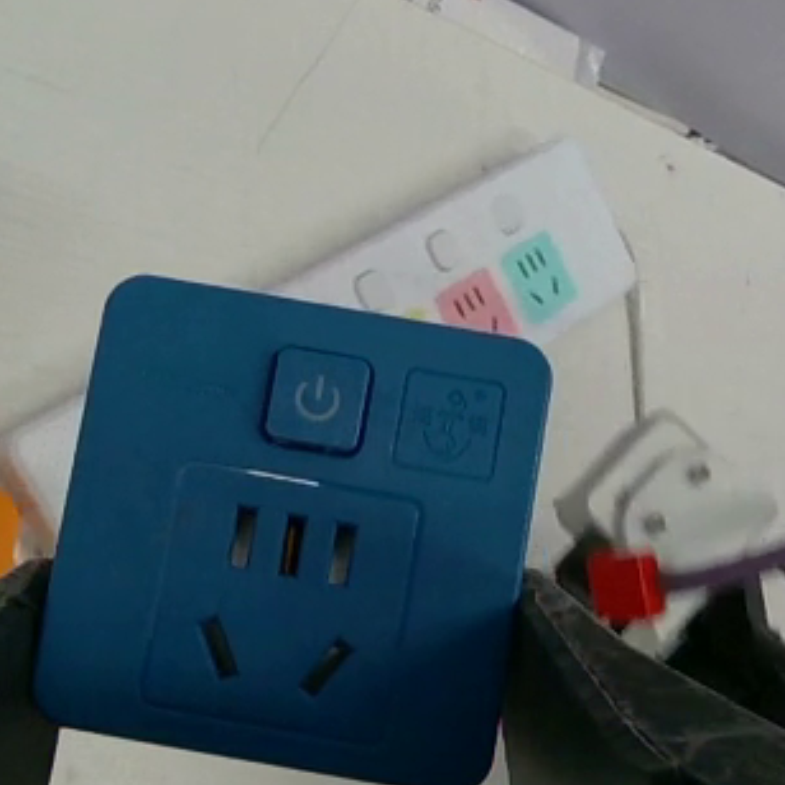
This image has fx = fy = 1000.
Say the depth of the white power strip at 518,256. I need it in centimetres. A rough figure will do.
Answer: about 47 centimetres
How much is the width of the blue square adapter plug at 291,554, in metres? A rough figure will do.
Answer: about 0.06 metres
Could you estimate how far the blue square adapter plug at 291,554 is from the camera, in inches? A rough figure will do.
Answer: about 5 inches
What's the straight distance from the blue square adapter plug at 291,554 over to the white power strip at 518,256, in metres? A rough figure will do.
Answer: about 0.38 metres
